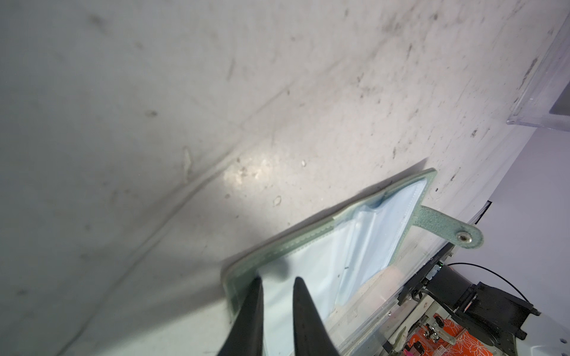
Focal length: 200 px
**Question:** What depth would a depth sensor at the camera report for point (x=284, y=203) (millimeters)? Tell me briefly.
**Answer:** Point (x=284, y=203) is at a depth of 77 mm.

**Question:** What depth would a depth sensor at the camera report for point (x=503, y=18) (millimeters)? Tell me briefly.
**Answer:** Point (x=503, y=18) is at a depth of 102 mm.

**Question:** What depth would a depth sensor at the camera report for point (x=378, y=138) (millimeters)? Tell me briefly.
**Answer:** Point (x=378, y=138) is at a depth of 89 mm.

**Question:** What depth would a depth sensor at the camera report for point (x=315, y=121) (millimeters)? Tell me briefly.
**Answer:** Point (x=315, y=121) is at a depth of 66 mm.

**Question:** What depth would a depth sensor at the camera report for point (x=310, y=95) (millimeters)? Tell me briefly.
**Answer:** Point (x=310, y=95) is at a depth of 61 mm.

**Question:** What depth would a depth sensor at the camera report for point (x=200, y=313) (millimeters)? Tell me briefly.
**Answer:** Point (x=200, y=313) is at a depth of 81 mm.

**Question:** Point (x=310, y=95) and point (x=503, y=18): distance (millimeters)? Tell me briefly.
**Answer:** The Euclidean distance from point (x=310, y=95) to point (x=503, y=18) measures 125 mm.

**Question:** Point (x=405, y=38): more than 40 mm from the lens or not? Return a boolean.
**Answer:** True

